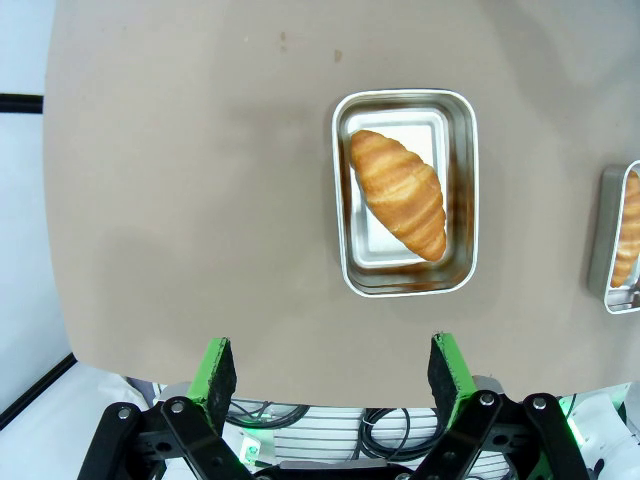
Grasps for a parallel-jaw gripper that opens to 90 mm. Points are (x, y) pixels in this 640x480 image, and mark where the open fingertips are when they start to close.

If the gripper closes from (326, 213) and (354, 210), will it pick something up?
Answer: Yes

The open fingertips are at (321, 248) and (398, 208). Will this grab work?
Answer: No

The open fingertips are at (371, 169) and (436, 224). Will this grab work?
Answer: No

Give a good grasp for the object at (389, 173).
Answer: [[359, 211], [445, 179]]

